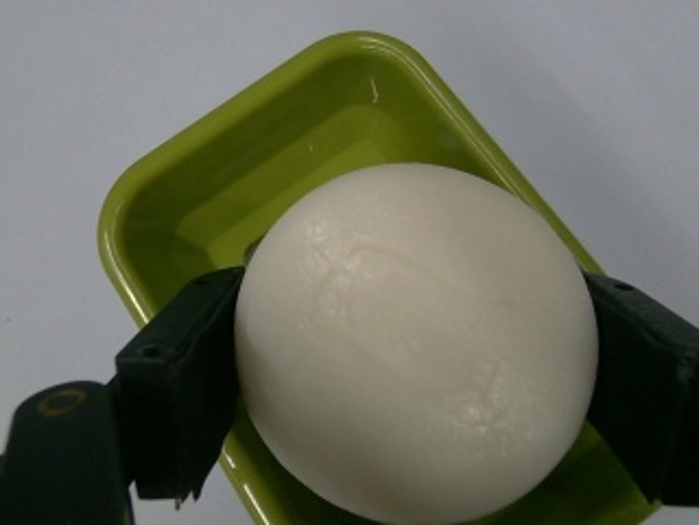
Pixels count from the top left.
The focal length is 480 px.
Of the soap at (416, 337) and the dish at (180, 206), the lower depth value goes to the soap.
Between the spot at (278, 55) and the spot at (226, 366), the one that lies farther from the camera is the spot at (278, 55).
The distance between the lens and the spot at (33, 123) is 16.5cm.
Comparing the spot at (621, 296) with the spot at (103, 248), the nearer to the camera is the spot at (621, 296).
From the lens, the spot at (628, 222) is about 14.0cm away.
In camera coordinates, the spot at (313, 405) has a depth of 6.9cm.
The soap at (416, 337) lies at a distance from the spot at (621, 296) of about 3.7cm.
